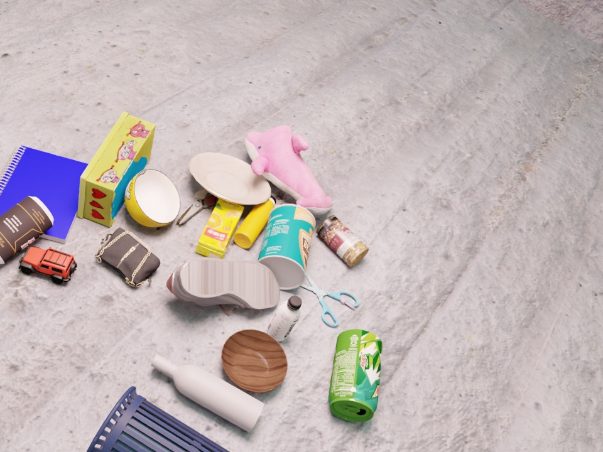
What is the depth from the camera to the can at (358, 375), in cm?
101.6
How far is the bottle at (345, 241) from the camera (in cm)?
123.1
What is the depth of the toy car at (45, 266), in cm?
104.5
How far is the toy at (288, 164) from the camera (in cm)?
126.2
